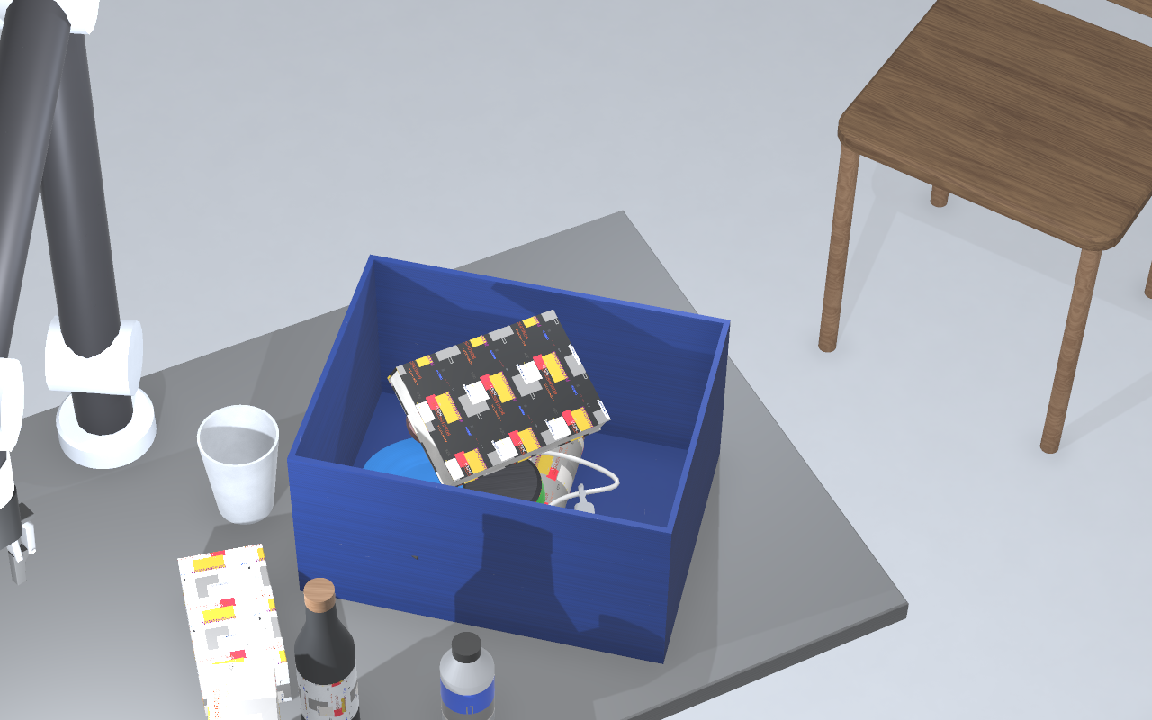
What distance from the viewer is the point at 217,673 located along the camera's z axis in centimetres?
268.1

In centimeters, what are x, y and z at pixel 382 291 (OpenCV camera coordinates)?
(-21.3, -7.6, 302.9)

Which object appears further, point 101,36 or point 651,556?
point 101,36

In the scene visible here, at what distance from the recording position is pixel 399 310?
119.88 inches

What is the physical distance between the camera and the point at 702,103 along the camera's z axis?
4647 millimetres

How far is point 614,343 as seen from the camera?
3002 millimetres

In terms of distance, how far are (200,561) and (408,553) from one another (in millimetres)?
224

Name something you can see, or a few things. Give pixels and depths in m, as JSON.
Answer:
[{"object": "book", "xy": [499, 399], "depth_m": 2.871}, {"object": "cup", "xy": [240, 461], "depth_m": 3.041}]

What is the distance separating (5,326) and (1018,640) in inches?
73.82

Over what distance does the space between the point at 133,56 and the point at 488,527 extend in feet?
6.984

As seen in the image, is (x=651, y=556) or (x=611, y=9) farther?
(x=611, y=9)

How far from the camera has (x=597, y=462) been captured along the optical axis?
3089mm

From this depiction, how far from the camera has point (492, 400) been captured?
9.408 feet

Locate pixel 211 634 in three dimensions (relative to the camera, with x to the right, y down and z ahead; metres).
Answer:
(-0.376, 0.283, 2.841)

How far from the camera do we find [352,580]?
2928 mm

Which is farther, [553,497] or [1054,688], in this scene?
[1054,688]

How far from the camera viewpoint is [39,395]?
418.7 cm

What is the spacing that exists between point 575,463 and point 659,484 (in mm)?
102
